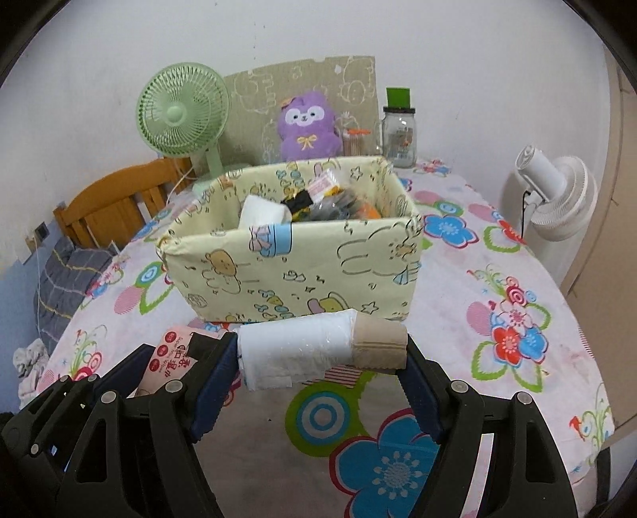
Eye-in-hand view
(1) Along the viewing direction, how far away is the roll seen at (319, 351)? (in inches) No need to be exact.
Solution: 4 in
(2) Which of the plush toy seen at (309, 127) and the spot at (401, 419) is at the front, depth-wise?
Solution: the spot at (401, 419)
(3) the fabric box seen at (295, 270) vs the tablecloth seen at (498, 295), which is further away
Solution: the tablecloth
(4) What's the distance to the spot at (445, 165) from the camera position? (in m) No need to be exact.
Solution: 0.50 m
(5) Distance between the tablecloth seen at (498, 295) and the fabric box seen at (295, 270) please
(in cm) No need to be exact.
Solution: 21 cm
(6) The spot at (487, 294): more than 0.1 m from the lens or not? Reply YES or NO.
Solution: YES
